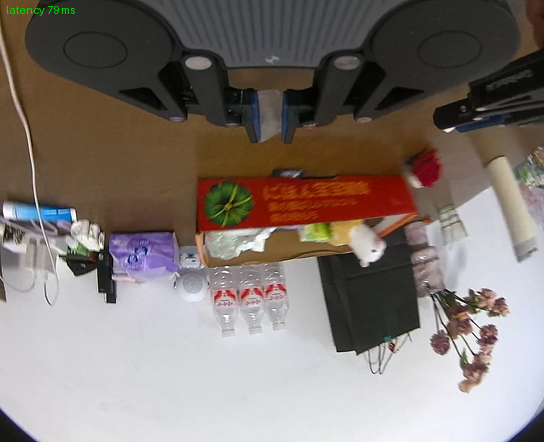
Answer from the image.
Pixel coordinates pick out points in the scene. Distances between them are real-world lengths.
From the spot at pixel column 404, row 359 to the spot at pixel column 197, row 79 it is 88.1 centimeters.
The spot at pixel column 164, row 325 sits 52.7 centimeters from the camera.
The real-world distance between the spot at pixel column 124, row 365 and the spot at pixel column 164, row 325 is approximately 17.0 centimeters.
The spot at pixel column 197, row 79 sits 6.4 centimeters from the camera.
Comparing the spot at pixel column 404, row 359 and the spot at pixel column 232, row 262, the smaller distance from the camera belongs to the spot at pixel column 232, row 262.
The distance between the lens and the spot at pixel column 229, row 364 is 51.8 centimeters.
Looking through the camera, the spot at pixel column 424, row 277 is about 61.8 centimeters away.
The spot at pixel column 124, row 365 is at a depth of 44.8 centimeters.
